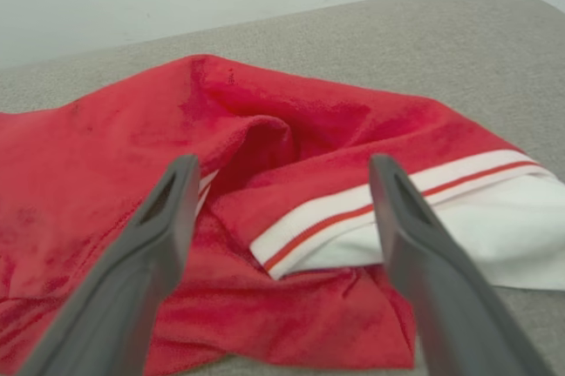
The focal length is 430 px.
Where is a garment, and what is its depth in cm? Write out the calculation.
Location: (16, 188)
Edges: (246, 65), (258, 359)
Size in the image = sqrt((258 - 246)**2 + (359 - 65)**2) = 294 px
True size ~ 13.4 cm
Depth = focal length * true size / size in the image = 430 * 13.4 / 294 = 19.6 cm
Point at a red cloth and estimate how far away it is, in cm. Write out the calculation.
Location: (287, 131)
Edges: (215, 358), (223, 59)
Size in the image = sqrt((223 - 215)**2 + (358 - 59)**2) = 299 px
True size ~ 13.9 cm
Depth = focal length * true size / size in the image = 430 * 13.9 / 299 = 20.0 cm
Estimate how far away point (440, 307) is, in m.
0.071
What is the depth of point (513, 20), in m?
0.375
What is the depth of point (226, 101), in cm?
21.2
